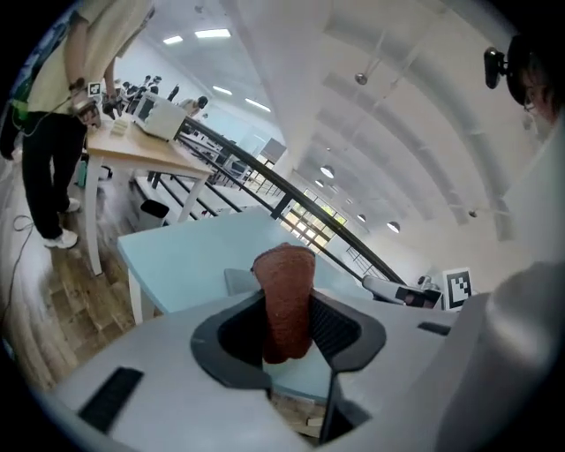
### How far into the scene is the spot at (334, 239), counting from the camera?
679.4 centimeters

### How far does the cloth @ (285, 300) lie from the point of view of this shot?
8.9 centimeters

### Of the two, the spot at (366, 141) and the spot at (204, 306), which one is farther back?
the spot at (366, 141)

### What is the distance between the camera and the spot at (330, 222)?
95.0 centimeters

### Is the spot at (356, 238) located more distant from the camera compared to the spot at (279, 308)? Yes or no?
yes

### How far off is the spot at (179, 261) from whoever took this picture?
21.3 centimeters

### Quick check: how far is the spot at (366, 141) from the cloth @ (285, 300)?
484.6 centimeters

